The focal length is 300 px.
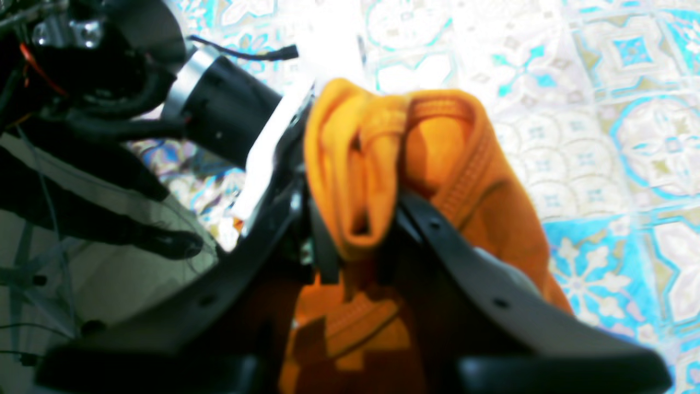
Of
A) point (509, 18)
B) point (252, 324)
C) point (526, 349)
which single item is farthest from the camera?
point (509, 18)

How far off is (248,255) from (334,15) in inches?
12.34

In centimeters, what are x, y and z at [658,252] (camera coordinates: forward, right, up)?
(19.9, 20.8, -3.7)

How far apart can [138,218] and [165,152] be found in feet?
3.495

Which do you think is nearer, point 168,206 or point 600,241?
point 600,241

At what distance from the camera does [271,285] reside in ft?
0.252

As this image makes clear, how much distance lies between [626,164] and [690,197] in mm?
44

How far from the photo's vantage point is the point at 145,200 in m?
1.170

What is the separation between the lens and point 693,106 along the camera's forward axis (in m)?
0.219

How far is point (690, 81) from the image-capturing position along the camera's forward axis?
0.736 ft

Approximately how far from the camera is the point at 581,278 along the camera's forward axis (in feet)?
0.669

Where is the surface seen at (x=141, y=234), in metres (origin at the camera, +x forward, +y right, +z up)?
(1.033, -0.719, -0.128)

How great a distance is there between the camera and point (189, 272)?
3.534 ft

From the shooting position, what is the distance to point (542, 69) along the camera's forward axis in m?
0.250

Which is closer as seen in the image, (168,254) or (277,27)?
(277,27)

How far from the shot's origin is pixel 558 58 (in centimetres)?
25.0

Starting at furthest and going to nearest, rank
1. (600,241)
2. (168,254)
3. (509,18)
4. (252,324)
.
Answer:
(168,254) → (509,18) → (600,241) → (252,324)

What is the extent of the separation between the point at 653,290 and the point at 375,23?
31.0cm

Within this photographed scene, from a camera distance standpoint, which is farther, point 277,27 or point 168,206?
point 168,206

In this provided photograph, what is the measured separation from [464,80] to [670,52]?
15.7 centimetres

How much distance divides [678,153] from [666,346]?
134 mm

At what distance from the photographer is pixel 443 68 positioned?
10.60 inches

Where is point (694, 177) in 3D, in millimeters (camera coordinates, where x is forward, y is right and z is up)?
(206, 243, 14)
